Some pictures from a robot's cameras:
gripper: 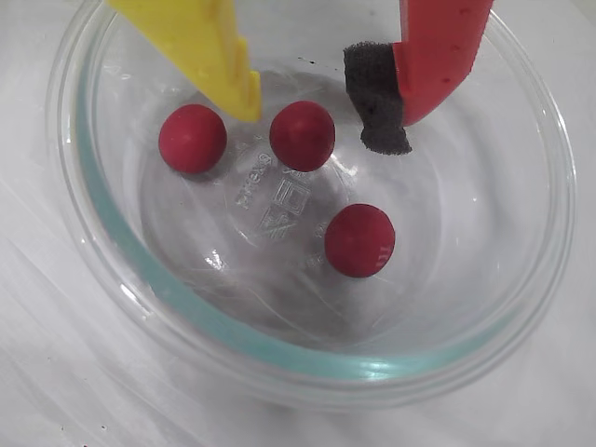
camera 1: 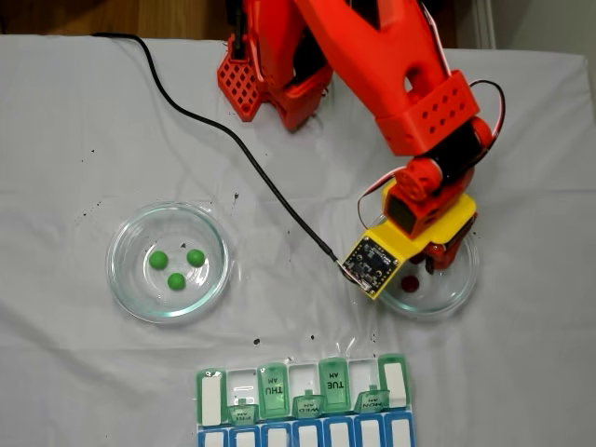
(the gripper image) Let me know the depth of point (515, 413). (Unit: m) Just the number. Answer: 0.11
